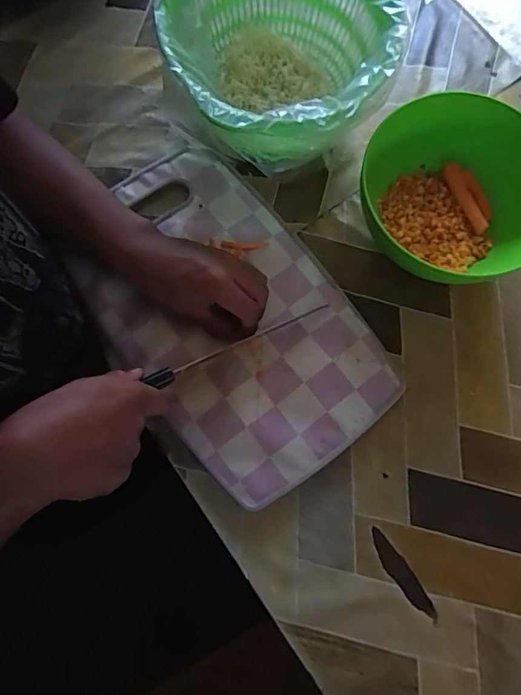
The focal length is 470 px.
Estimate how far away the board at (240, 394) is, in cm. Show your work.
Endpoints: (119, 186), (350, 445)
True size ≈ 35.1 cm
Apparent size = √((350 − 119)² + (445 − 186)²) = 347 px
Depth = focal length × true size ÷ apparent size = 470 × 35.1 ÷ 347 = 47.5 cm
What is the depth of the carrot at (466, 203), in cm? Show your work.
Endpoints: (447, 163), (486, 230)
True size ≈ 8.1 cm
Apparent size = √((486 − 447)² + (230 − 163)²) = 78 px
Depth = focal length × true size ÷ apparent size = 470 × 8.1 ÷ 78 = 48.8 cm
